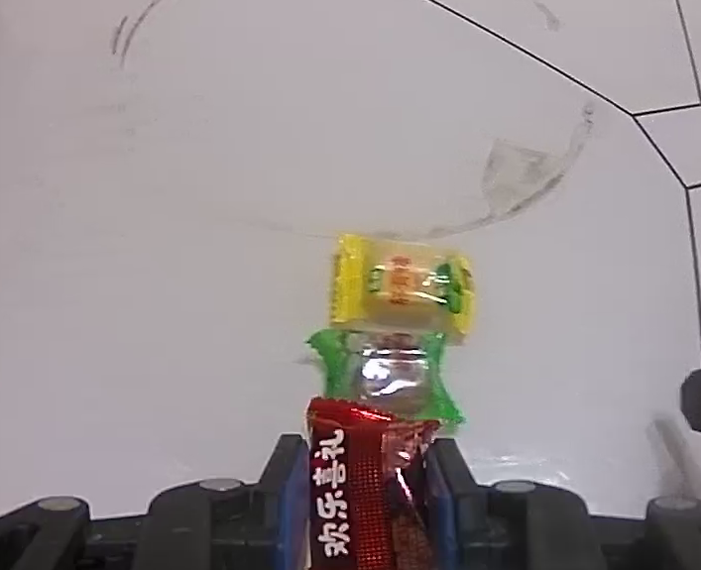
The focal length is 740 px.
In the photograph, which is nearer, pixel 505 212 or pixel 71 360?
pixel 71 360

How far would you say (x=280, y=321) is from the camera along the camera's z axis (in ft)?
0.769

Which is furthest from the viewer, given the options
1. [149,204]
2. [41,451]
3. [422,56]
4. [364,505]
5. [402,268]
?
[422,56]

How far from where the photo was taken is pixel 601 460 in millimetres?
213

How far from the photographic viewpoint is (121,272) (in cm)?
24.1

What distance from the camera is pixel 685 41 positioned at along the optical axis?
0.344 meters

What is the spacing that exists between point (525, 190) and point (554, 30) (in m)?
0.113

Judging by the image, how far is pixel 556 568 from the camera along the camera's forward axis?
79 millimetres

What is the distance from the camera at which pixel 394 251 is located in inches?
9.44

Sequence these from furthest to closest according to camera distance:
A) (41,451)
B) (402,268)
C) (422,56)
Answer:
(422,56)
(402,268)
(41,451)

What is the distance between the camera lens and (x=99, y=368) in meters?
0.221

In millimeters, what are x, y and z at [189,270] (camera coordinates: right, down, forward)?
(-54, -5, 244)

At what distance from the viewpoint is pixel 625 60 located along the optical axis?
1.075ft

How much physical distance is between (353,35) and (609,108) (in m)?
0.119

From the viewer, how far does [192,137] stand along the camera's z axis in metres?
0.278

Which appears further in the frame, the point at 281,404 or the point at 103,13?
the point at 103,13

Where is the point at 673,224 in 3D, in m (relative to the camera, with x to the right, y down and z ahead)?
(0.126, -0.023, 0.270)

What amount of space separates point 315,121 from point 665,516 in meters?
0.226

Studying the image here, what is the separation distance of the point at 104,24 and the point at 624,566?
316mm

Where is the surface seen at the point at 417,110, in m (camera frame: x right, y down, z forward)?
(0.027, -0.071, 0.294)

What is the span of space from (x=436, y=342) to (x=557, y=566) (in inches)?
5.60

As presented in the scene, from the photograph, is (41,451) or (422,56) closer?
(41,451)

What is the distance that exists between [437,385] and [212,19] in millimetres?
206
